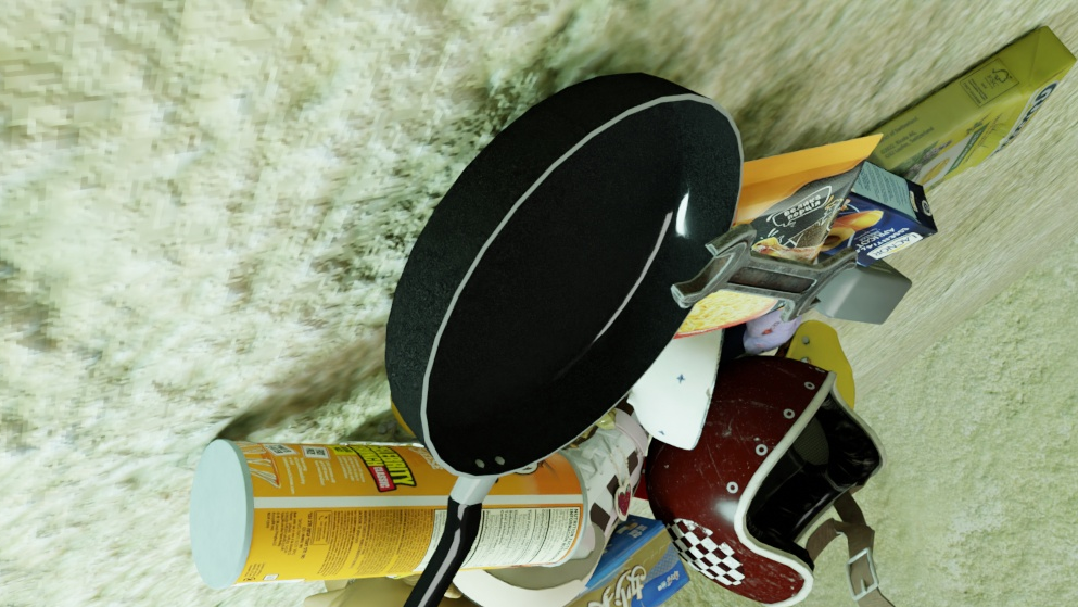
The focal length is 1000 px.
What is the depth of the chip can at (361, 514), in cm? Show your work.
Edge pixels: (188, 514), (584, 514)
Real size parallel to the image plane: about 22.5 cm
Size in pixels = 584 - 188 = 396 px
Distance from the camera = focal length * real size / size in pixels = 1000 * 22.5 / 396 = 56.8 cm
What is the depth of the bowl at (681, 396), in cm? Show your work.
Edge pixels: (714, 330), (678, 448)
Real size parallel to the image plane: about 10.2 cm
Size in pixels = sqrt((714 - 678)^2 + (448 - 330)^2) = 123 px
Distance from the camera = focal length * real size / size in pixels = 1000 * 10.2 / 123 = 82.9 cm
